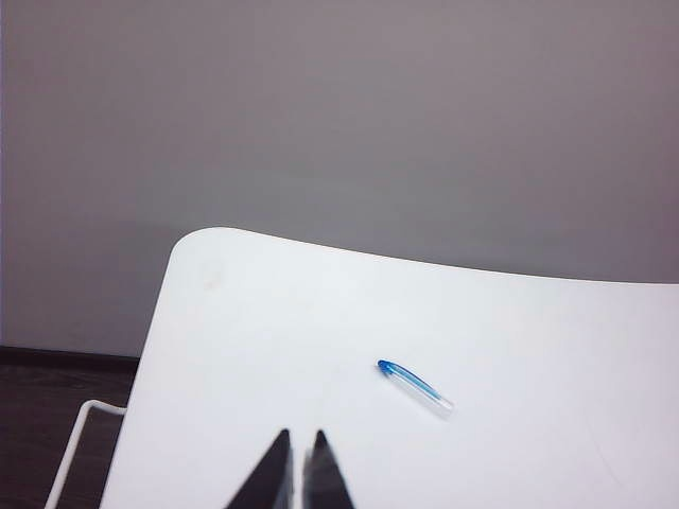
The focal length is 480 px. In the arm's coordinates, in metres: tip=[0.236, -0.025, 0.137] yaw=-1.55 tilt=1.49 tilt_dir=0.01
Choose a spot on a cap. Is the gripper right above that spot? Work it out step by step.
Cap: at (414, 386)
Spot straight below the gripper: below the image
Offset right in the image ≈ 0.092 m
Offset up in the image ≈ 0.195 m
Image right, in the arm's axes = (cos(yaw), sin(yaw)) = (cos(-1.55), sin(-1.55)) = (0.021, -1.000)
Image up, in the arm's axes = (-sin(yaw), cos(yaw)) = (1.000, 0.021)
Move = offset right · image right + offset up · image up = 0.092 · (0.021, -1.000) + 0.195 · (1.000, 0.021) = (0.197, -0.088) m
Goal = tip + move = (0.236, -0.025) + (0.197, -0.088) = (0.433, -0.113) m
Distance to move = √(0.197² + (-0.088)²) = 0.216 m
Lined up (within 0.02 m)? 0.216 ≥ 0.02, so no
